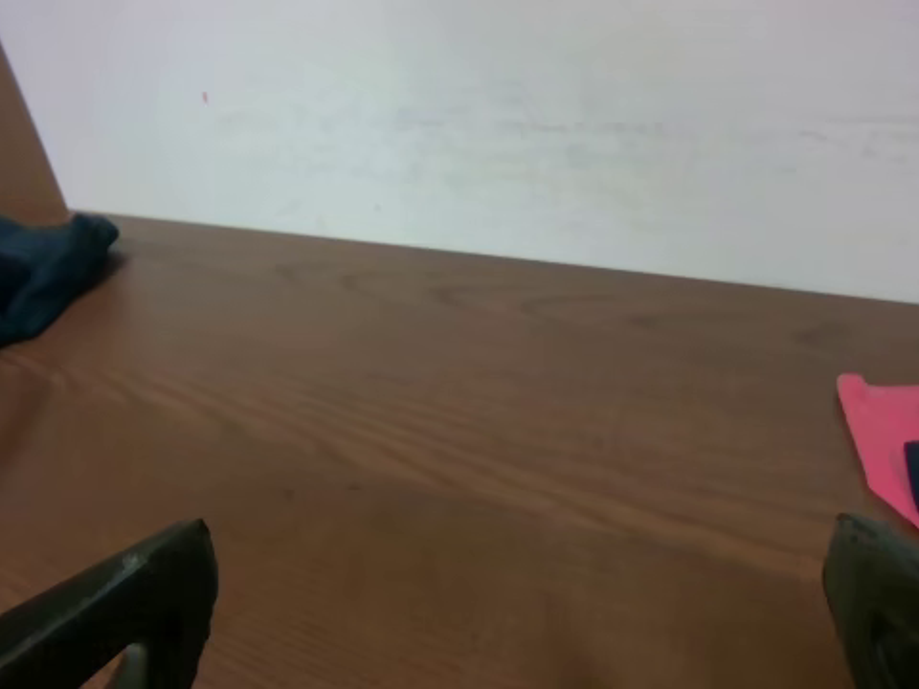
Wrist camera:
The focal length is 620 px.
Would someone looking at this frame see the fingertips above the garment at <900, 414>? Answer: No.
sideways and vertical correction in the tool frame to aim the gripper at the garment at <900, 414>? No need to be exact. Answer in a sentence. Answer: To center the garment at <900, 414> on the tool axis, the gripper moves 25 cm to the right and 14 cm down.
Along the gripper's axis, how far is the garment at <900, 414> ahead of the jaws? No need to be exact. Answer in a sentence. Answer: For the fingertips to be even with the garment at <900, 414>, the arm must advance 27 cm.
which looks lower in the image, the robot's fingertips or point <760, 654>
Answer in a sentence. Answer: In the image, point <760, 654> appears lower than the robot's fingertips.
